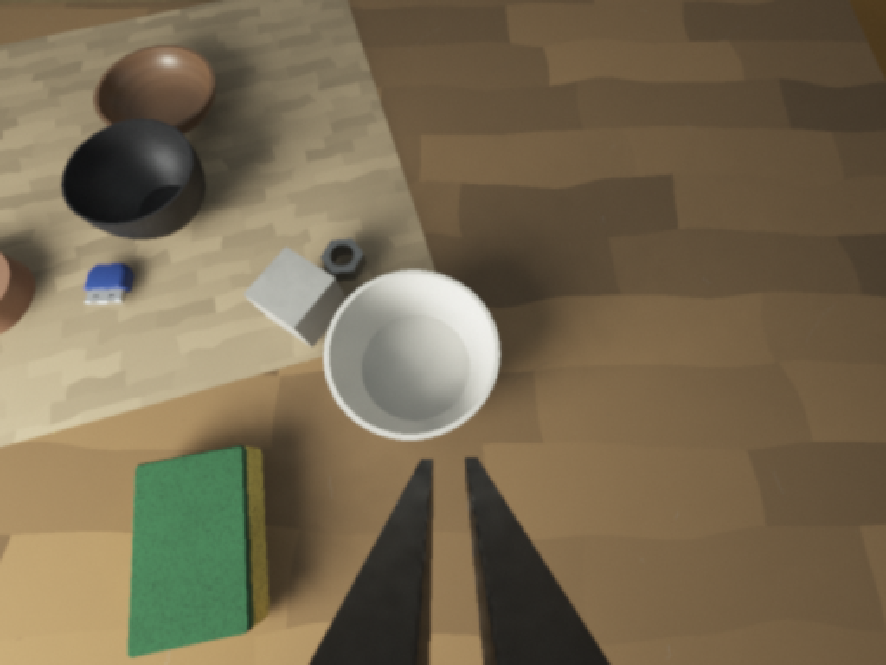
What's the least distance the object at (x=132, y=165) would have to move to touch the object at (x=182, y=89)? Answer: Around 1 cm.
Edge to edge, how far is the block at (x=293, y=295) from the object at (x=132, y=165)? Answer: Around 8 cm.
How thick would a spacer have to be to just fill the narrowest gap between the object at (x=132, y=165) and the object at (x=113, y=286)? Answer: Around 2 cm.
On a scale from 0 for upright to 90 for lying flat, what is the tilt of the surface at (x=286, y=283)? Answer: Around 90°.
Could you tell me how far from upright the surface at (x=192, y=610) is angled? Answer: Around 90°.
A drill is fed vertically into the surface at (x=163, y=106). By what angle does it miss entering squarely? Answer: Around 0°.
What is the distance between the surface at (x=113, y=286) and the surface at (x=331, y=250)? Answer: Around 15 cm.
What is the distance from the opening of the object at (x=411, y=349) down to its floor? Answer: Around 4 cm.
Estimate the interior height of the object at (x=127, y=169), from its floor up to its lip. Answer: Around 4 cm.
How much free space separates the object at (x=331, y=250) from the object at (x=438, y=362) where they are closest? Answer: Around 3 cm.
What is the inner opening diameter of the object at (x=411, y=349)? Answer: Around 10 cm.
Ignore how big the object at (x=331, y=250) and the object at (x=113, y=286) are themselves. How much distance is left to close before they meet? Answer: Around 13 cm.
